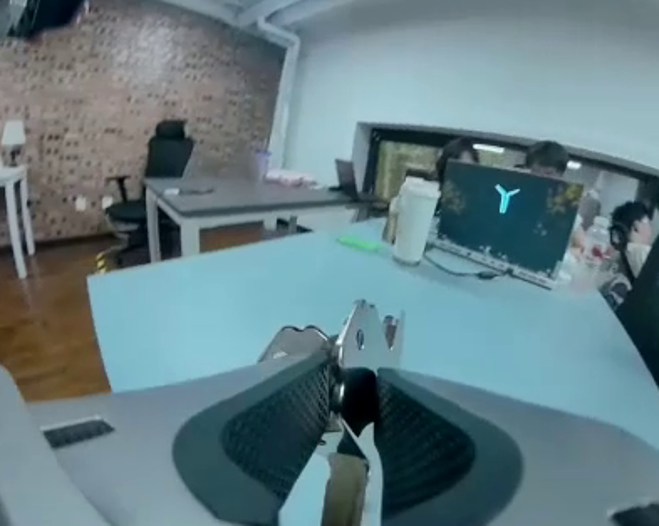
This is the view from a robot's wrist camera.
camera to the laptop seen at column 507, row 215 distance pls 21.1 in
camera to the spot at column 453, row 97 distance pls 59.7 in
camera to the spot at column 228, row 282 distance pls 16.5 in
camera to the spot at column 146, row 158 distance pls 75.8 in
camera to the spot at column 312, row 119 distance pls 93.4 in
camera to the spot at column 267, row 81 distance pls 96.3 in
